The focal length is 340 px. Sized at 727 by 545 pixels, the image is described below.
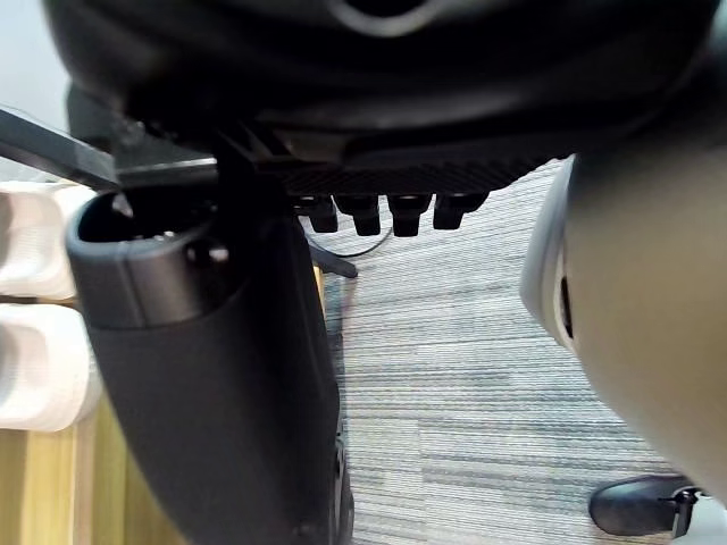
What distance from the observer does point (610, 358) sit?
0.068 metres

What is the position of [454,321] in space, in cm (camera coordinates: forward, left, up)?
(60.3, -14.9, -7.4)

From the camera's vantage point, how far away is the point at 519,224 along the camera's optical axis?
0.590 metres

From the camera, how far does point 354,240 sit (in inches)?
27.54

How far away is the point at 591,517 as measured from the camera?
19.03 inches

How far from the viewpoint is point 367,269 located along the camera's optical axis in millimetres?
679

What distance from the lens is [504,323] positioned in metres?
0.575

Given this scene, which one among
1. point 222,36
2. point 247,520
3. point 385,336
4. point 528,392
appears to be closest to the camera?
point 222,36

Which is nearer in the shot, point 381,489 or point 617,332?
point 617,332

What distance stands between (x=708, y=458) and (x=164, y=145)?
9.9 cm

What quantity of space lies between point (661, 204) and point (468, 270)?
1.880 ft

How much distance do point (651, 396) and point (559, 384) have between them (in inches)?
21.71

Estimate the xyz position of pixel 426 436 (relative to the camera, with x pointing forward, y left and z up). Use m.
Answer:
(0.590, -0.096, -0.270)

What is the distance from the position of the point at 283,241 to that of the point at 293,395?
0.089ft

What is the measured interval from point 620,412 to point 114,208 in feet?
0.337

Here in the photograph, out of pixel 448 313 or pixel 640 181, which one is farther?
pixel 448 313

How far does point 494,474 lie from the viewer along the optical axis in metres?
0.546

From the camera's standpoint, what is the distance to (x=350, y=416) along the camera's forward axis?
642 millimetres

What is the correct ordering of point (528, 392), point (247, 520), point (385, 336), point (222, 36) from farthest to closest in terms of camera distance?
1. point (385, 336)
2. point (528, 392)
3. point (247, 520)
4. point (222, 36)

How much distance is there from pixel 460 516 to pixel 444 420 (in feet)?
0.484

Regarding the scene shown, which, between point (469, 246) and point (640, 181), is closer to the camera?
point (640, 181)

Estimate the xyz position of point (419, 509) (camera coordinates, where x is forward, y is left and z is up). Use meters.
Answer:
(0.578, -0.082, -0.387)

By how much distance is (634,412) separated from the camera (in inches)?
2.63
